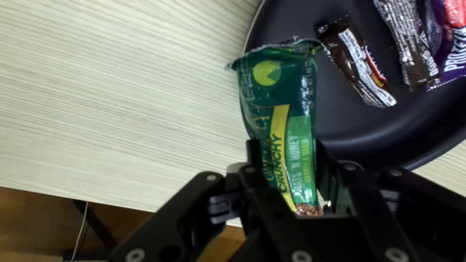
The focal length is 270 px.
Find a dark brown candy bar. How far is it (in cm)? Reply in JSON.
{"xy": [347, 50], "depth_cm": 25.2}
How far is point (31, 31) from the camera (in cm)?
23.5
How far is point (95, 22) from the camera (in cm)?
23.8
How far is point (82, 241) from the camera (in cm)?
146.9
